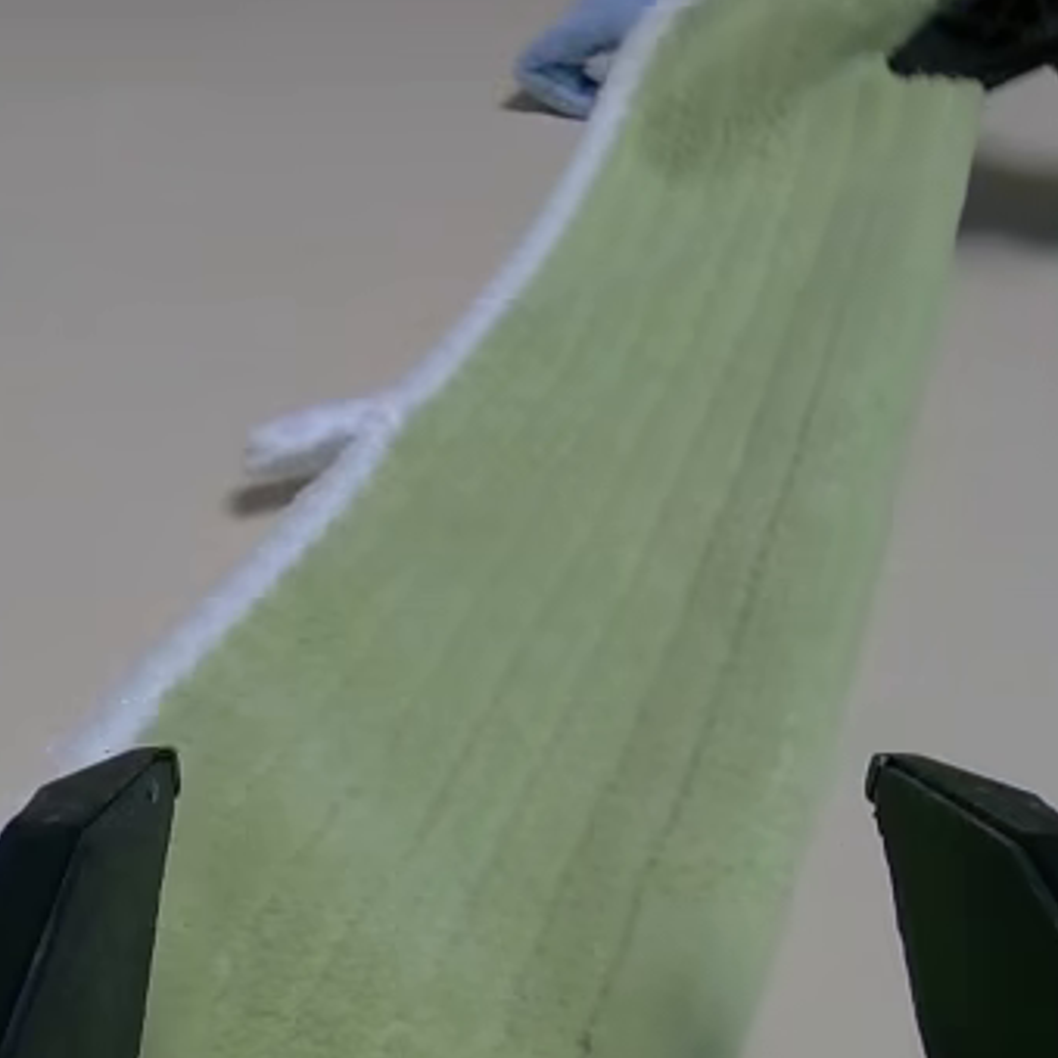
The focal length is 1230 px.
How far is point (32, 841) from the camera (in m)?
0.097
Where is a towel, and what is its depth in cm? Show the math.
Pixel: (502, 723)
Opposite edges: (217, 600), (833, 752)
Span in the image = sqrt((833 - 217)^2 + (752 - 600)^2) = 634 px
True span: about 12.3 cm
Distance = focal length * true span / span in the image = 1230 * 12.3 / 634 = 23.9 cm
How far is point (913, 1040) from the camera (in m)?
0.185
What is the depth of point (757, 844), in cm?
20.8
